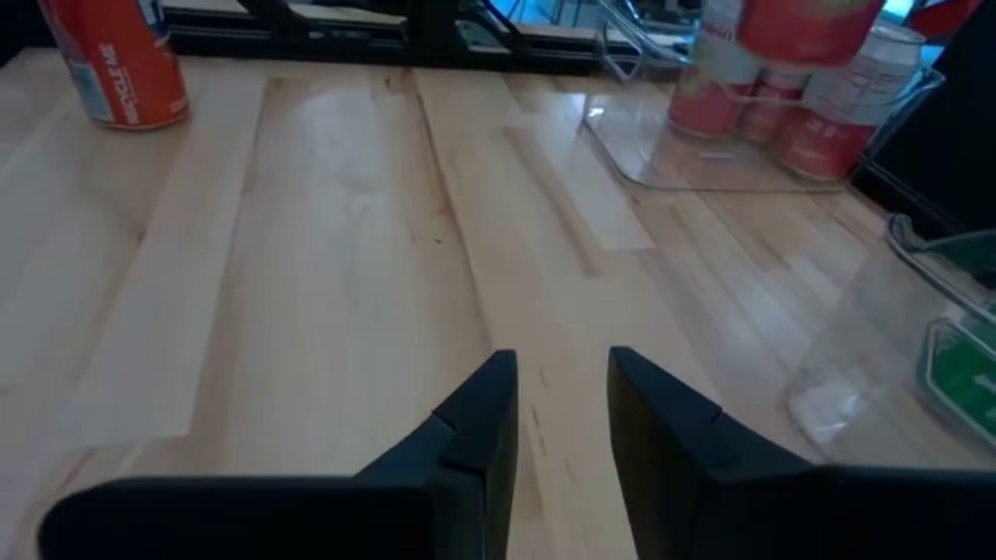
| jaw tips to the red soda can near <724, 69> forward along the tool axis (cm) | 38.2 |
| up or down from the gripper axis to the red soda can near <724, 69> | up |
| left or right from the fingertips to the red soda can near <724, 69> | right |
